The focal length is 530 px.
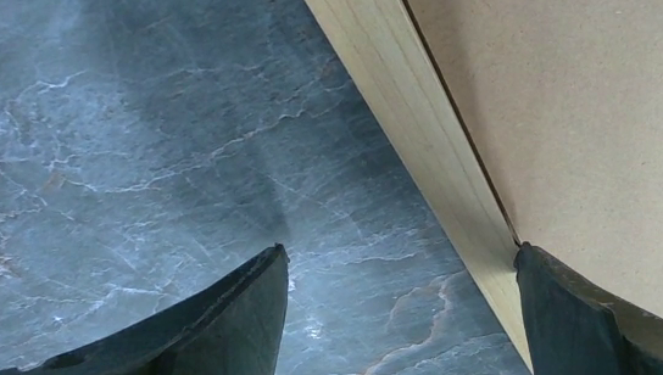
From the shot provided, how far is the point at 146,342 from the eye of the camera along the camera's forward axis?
8.6cm

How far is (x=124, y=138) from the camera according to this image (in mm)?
135

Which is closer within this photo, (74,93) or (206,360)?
(206,360)

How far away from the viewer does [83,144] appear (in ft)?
0.446

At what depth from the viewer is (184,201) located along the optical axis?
149 millimetres

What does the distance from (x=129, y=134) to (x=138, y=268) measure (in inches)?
1.95

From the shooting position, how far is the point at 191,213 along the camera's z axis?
152mm

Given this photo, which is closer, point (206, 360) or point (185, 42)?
point (206, 360)

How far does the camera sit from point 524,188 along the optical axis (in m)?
0.137

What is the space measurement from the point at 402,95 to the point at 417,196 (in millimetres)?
44

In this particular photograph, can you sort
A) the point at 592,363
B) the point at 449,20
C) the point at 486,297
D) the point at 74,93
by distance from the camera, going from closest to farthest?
the point at 592,363
the point at 449,20
the point at 74,93
the point at 486,297

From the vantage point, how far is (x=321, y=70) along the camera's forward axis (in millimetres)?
123

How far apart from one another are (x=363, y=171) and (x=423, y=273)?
49 millimetres

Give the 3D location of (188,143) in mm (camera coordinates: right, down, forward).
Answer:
(-34, -11, 136)

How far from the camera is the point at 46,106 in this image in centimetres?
12.9

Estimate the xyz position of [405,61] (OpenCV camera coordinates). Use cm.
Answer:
(1.5, -2.6, 10.7)

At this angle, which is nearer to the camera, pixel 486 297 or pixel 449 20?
pixel 449 20

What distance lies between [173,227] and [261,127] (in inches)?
1.70

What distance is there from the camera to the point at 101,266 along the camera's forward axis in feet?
0.543

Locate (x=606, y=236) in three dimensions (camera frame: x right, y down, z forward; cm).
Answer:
(8.4, 1.5, 15.0)

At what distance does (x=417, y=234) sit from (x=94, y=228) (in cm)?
9.1

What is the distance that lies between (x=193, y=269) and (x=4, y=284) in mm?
54

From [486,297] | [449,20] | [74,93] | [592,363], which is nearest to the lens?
[592,363]
